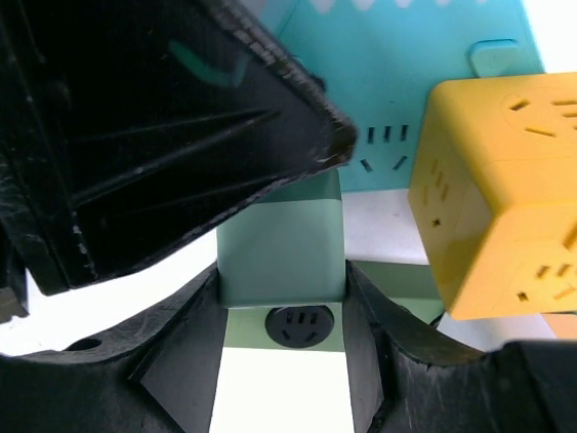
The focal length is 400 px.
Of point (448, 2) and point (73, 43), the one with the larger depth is point (448, 2).
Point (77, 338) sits 25.6 cm from the camera.
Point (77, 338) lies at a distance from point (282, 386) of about 14.2 cm.
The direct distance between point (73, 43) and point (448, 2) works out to 10.4 cm.
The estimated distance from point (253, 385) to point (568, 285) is 22.6 cm.
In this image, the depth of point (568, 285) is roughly 12.2 cm.
